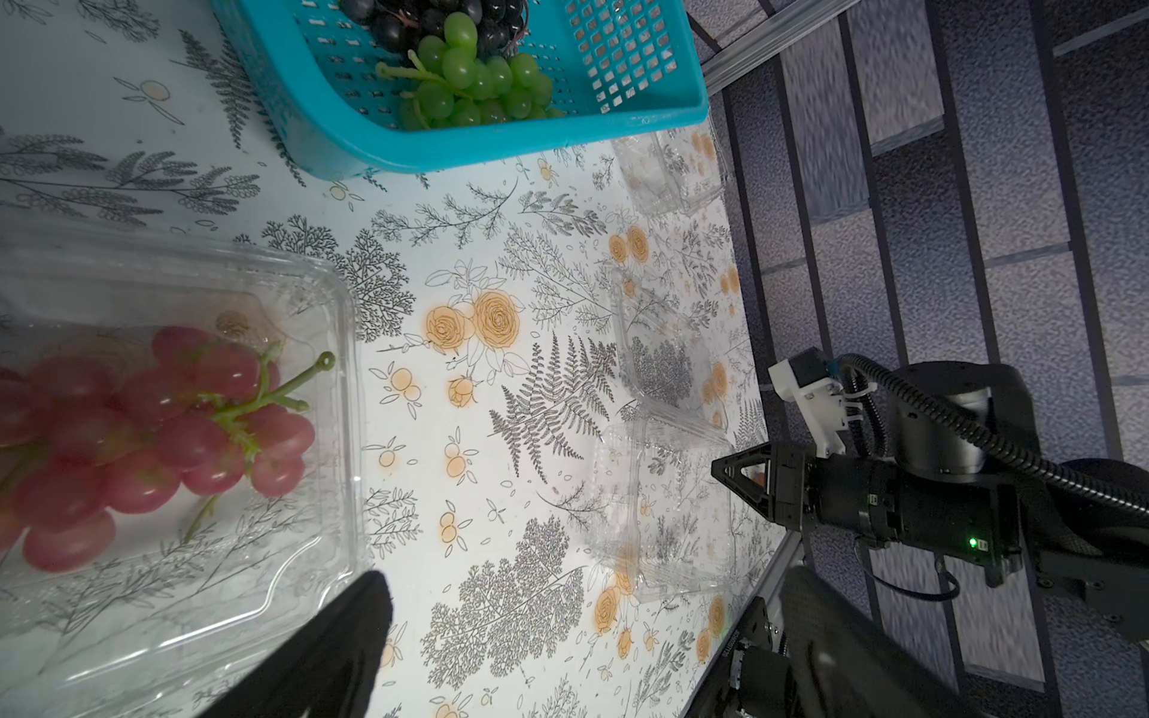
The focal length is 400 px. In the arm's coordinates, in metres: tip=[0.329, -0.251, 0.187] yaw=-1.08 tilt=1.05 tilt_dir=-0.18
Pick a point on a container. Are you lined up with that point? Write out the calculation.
Container: at (189, 596)
Where the gripper would land if lowered vertically: (580, 585)
Gap right in the picture ≈ -0.051 m
Gap up in the picture ≈ -0.019 m
Picture right, in the arm's axes = (cos(yaw), sin(yaw)) = (cos(-1.08), sin(-1.08)) = (0.471, -0.882)
Picture up, in the arm's axes = (-sin(yaw), cos(yaw)) = (0.882, 0.471)
Move = gap right × picture right + gap up × picture up = -0.051 × (0.471, -0.882) + (-0.019) × (0.882, 0.471) = (-0.041, 0.036) m
New position = tip + move = (0.329, -0.251) + (-0.041, 0.036) = (0.288, -0.215) m
Length of the move = √((-0.041)² + 0.036²) = 0.055 m
Lined up (within 0.02 m)? 0.055 ≥ 0.02, so no
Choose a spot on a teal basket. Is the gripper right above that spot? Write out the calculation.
Teal basket: at (616, 55)
Where the gripper would land if lowered vertically: (580, 585)
Gap right in the picture ≈ 0.159 m
Gap up in the picture ≈ 0.376 m
Picture right, in the arm's axes = (cos(yaw), sin(yaw)) = (cos(-1.08), sin(-1.08)) = (0.471, -0.882)
Picture up, in the arm's axes = (-sin(yaw), cos(yaw)) = (0.882, 0.471)
Move = gap right × picture right + gap up × picture up = 0.159 × (0.471, -0.882) + 0.376 × (0.882, 0.471) = (0.407, 0.037) m
New position = tip + move = (0.329, -0.251) + (0.407, 0.037) = (0.736, -0.214) m
Length of the move = √(0.407² + 0.037²) = 0.409 m
Lined up (within 0.02 m)? 0.409 ≥ 0.02, so no
